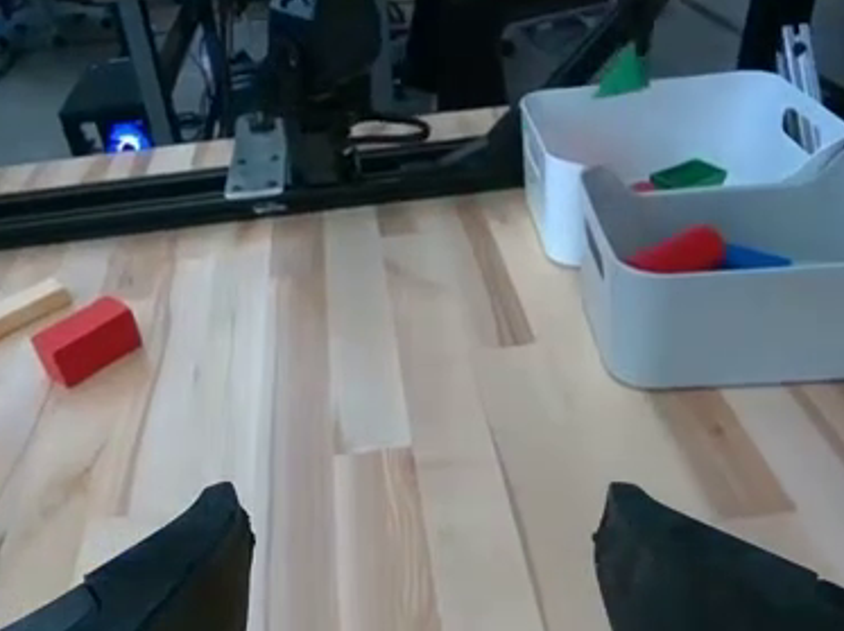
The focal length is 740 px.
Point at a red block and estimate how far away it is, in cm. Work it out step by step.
Position in the image: (91, 338)
Edges: (43, 366), (132, 317)
Size in the image = √((132 − 43)² + (366 − 317)²) = 102 px
Actual size ≈ 6.5 cm
Distance = focal length × actual size ÷ size in the image = 740 × 6.5 ÷ 102 = 47.2 cm
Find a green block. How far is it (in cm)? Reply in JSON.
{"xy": [625, 78], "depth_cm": 55.8}
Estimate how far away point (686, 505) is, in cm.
35.6
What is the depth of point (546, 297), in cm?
50.2
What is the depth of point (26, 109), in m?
3.584
